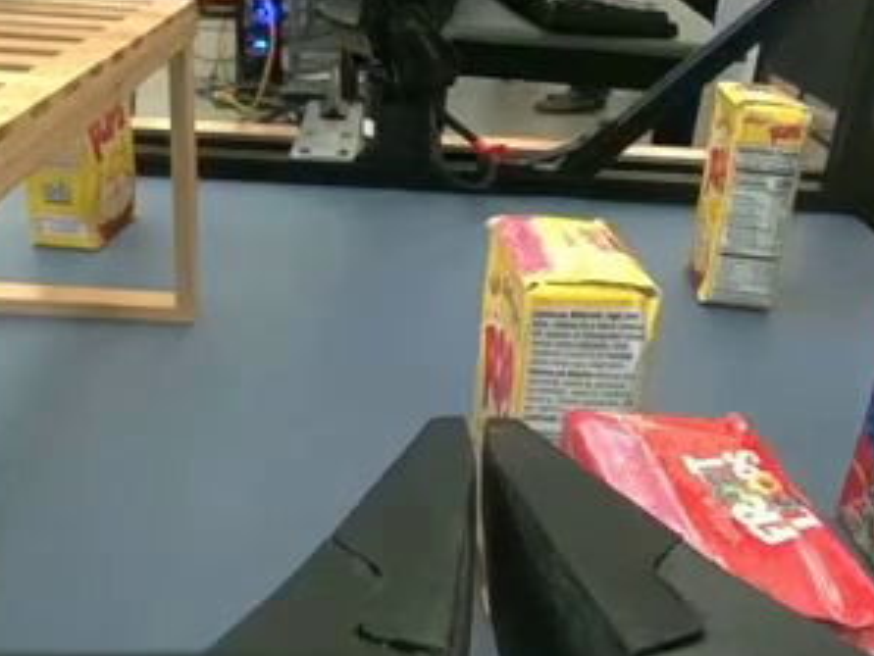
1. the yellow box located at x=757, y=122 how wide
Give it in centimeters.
Around 5.5 centimeters across.
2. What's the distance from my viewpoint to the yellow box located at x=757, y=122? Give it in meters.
0.531 meters.
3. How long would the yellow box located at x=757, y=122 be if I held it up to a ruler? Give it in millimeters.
That's around 127 millimeters.
